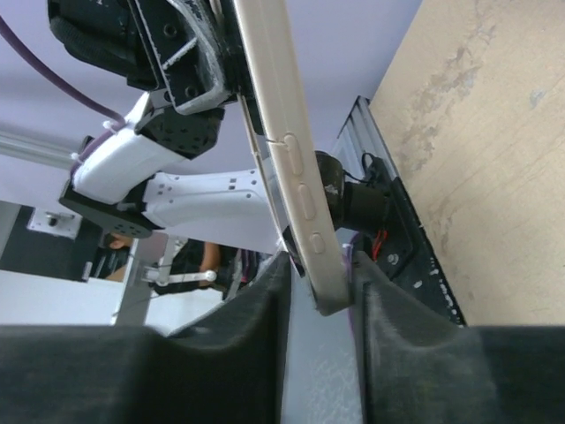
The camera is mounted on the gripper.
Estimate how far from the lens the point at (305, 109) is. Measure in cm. It's roughly 9.8 centimetres from the lens.
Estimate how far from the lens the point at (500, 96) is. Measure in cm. It's roughly 35.7 centimetres from the lens.
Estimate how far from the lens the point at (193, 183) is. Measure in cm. It's roughly 50.9 centimetres from the lens.
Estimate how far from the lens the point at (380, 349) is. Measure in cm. It's roughly 6.7 centimetres from the lens.
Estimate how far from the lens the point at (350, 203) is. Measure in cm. It's roughly 48.5 centimetres from the lens.
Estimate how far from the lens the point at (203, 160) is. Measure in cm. It's roughly 80.8 centimetres from the lens.
